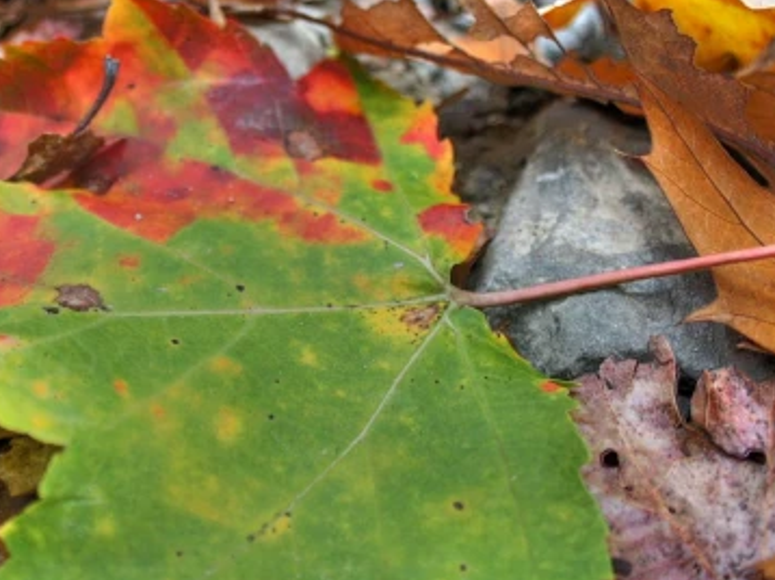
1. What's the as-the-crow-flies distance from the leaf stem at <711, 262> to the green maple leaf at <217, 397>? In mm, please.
About 53 millimeters.
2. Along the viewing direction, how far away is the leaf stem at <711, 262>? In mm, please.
Roughly 157 millimeters.
